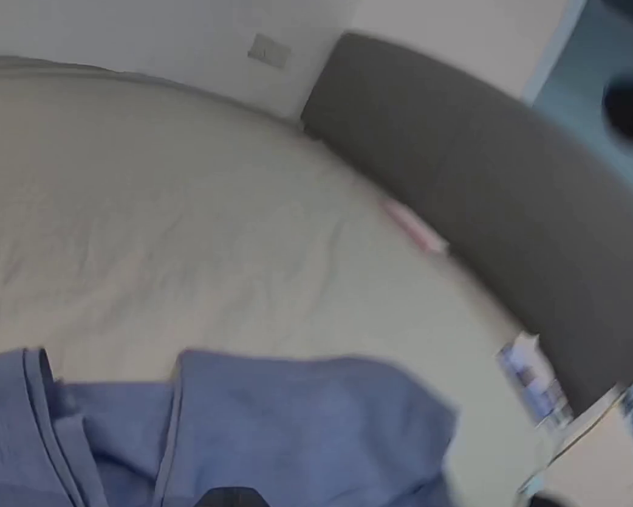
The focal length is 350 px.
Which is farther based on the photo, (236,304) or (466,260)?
(466,260)

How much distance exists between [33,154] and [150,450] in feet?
1.283

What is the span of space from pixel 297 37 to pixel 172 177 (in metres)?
1.225

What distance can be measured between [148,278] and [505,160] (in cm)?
96.5

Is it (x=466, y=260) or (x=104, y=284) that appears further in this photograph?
(x=466, y=260)

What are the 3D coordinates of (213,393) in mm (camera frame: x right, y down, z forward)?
(-55, 76, 170)

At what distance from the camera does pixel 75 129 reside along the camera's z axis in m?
0.425

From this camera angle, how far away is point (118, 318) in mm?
205

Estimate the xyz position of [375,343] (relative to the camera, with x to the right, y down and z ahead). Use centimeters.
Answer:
(6.7, 9.5, 36.8)

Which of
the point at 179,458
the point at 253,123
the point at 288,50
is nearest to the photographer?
the point at 179,458

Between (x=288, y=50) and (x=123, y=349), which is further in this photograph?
(x=288, y=50)

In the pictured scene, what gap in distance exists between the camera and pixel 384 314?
17.30 inches

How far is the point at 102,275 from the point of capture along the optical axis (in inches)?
8.93

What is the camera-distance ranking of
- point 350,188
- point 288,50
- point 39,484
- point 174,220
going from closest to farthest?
point 39,484, point 174,220, point 350,188, point 288,50

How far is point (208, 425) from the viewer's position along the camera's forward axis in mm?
153

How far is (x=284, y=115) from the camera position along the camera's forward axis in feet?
5.064

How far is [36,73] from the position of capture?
0.637m

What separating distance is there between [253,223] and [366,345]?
205 millimetres

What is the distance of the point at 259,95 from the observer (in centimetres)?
141.4

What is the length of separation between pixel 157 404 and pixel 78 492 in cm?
6.5

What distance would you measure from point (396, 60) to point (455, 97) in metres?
0.295

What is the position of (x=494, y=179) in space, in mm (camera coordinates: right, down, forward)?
(503, -226, 907)

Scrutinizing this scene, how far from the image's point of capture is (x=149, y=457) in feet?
0.414
